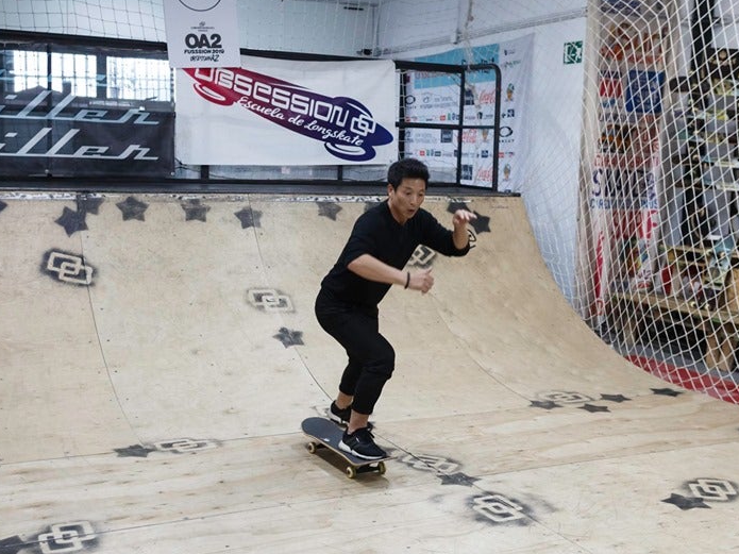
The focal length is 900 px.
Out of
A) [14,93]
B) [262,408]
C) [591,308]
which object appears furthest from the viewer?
[591,308]

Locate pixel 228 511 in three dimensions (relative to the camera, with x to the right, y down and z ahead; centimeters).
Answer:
(-58, 97, 374)

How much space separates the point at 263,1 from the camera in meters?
12.2

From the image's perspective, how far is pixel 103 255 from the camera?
5.68 meters

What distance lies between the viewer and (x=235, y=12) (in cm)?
682

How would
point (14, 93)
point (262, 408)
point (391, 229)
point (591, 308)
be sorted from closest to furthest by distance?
point (391, 229) < point (262, 408) < point (14, 93) < point (591, 308)

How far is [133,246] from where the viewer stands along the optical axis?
19.1 feet

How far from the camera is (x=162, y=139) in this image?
22.8 feet

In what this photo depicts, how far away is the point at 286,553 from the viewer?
3357 mm

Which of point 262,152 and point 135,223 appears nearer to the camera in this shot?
point 135,223

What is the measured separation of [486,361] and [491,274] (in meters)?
1.07

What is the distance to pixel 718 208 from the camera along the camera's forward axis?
24.7 feet

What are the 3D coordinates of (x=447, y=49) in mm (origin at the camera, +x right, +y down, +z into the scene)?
(901, -2642, 10419)

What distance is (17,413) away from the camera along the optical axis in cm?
461

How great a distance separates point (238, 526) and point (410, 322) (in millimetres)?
2781

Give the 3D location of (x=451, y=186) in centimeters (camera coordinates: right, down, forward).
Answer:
(76, -84, 834)

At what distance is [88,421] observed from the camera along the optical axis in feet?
15.3

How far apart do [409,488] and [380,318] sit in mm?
2168

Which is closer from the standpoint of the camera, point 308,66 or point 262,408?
point 262,408

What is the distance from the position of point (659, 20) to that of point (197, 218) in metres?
4.61

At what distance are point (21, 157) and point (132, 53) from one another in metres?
1.12

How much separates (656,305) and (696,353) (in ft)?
2.41
